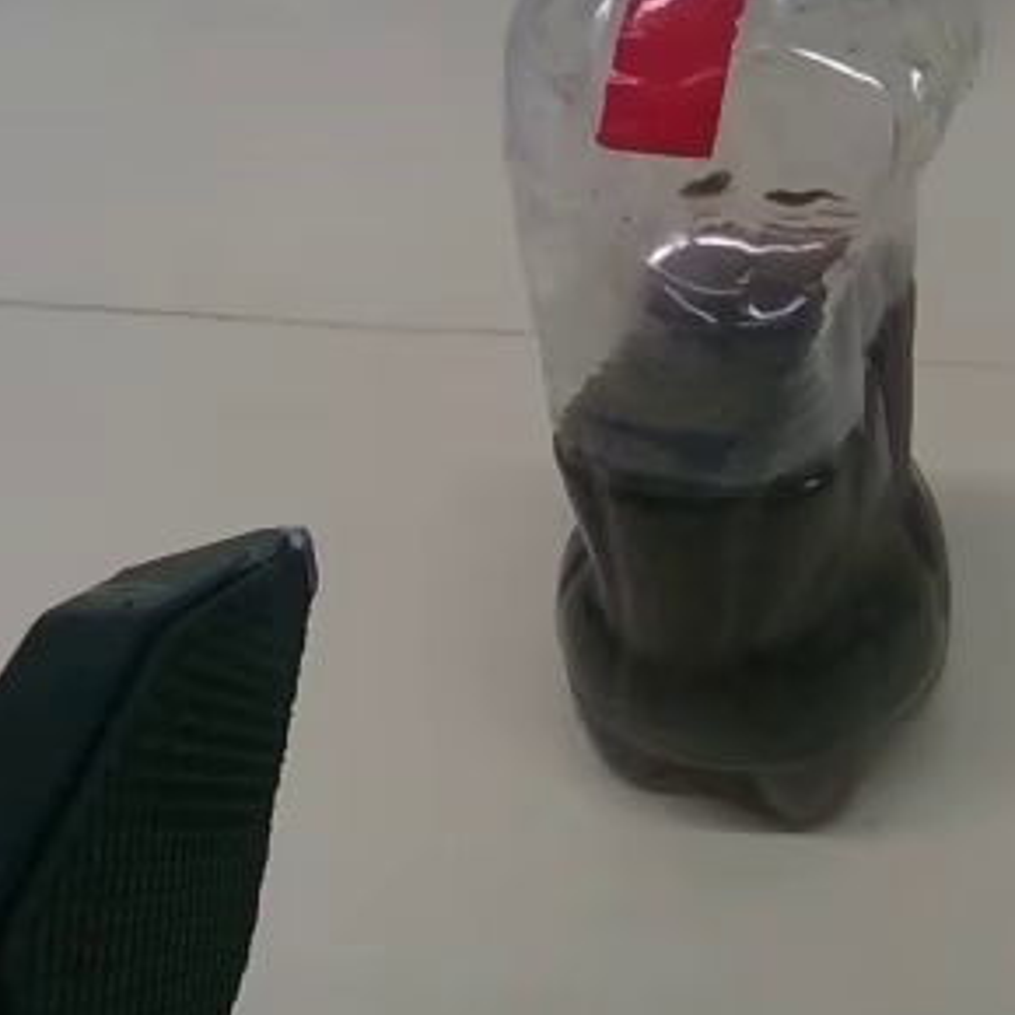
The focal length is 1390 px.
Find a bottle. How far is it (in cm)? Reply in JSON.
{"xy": [747, 40], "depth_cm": 14.8}
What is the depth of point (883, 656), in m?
0.189
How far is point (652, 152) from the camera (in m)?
0.151
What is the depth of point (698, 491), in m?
0.168
